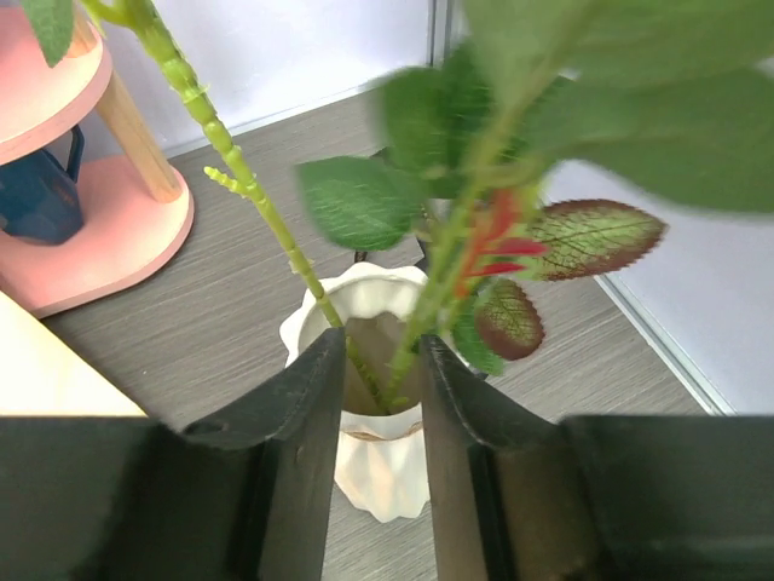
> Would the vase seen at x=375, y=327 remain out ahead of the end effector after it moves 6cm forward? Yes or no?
No.
